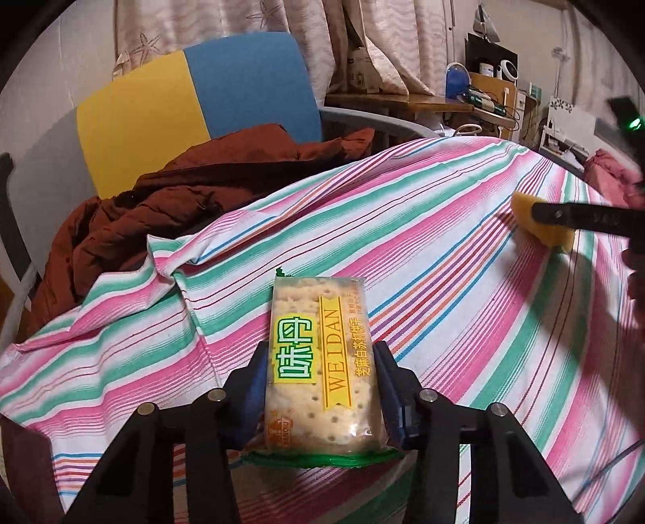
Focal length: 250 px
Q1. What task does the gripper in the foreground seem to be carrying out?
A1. Picking up a snack packet

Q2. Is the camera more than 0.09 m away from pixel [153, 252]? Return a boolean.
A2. true

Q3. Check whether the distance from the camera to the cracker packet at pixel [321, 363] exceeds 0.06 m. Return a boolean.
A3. true

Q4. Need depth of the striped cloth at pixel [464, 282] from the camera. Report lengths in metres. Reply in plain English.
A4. Somewhere near 0.151 m.

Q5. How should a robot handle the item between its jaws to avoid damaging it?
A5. Grip gently to avoid crushing the contents

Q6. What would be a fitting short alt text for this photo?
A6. Gripper around a packet on striped fabric

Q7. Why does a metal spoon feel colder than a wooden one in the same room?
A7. Metal conducts heat away from your hand faster than wood does.

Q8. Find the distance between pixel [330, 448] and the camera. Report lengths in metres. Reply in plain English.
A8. The depth is 0.078 m.

